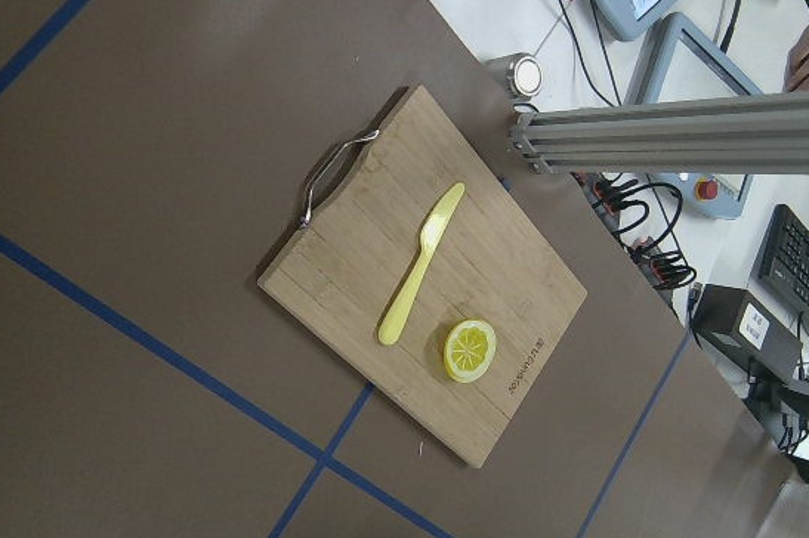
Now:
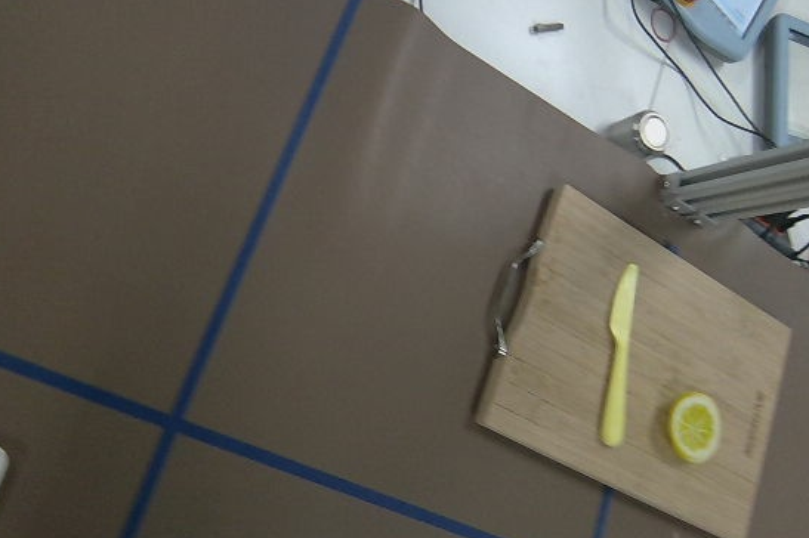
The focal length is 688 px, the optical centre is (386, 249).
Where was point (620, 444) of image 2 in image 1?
[394, 345]
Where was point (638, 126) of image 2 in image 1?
[514, 65]
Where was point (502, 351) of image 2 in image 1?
[305, 223]
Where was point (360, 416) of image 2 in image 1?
[137, 239]
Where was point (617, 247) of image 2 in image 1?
[451, 163]
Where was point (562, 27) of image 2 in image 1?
out of view
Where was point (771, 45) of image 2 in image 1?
[662, 38]
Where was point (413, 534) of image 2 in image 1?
[161, 371]
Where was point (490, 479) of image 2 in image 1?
[257, 342]
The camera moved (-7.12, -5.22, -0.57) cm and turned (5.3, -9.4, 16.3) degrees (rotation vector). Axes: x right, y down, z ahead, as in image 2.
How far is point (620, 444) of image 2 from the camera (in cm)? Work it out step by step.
Same point in image 1: (394, 345)
Lens distortion: small
With the camera's turn undone = (394, 345) rotated by (-5.3, 9.4, -16.3) degrees = (545, 390)
Disparity in x = 545 - 620 = -75 px
Pixels from centre = 545 - 386 = 159 px
Depth = (focal length * move right - pixels from centre * move ahead) / disparity = (688 * (-7.12) - 159 * (-0.57)) / (-75) = (-4898.56 - (-90.63)) / (-75) = -4807.93 / (-75) = 64.1 cm
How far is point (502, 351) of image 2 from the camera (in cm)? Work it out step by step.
Same point in image 1: (305, 223)
Lens distortion: small
With the camera's turn undone = (305, 223) rotated by (-5.3, 9.4, -16.3) degrees = (422, 294)
Disparity in x = 422 - 502 = -80 px
Pixels from centre = 422 - 386 = 36 px
Depth = (focal length * move right - pixels from centre * move ahead) / disparity = (688 * (-7.12) - 36 * (-0.57)) / (-80) = (-4898.56 - (-20.52)) / (-80) = -4878.04 / (-80) = 61.0 cm
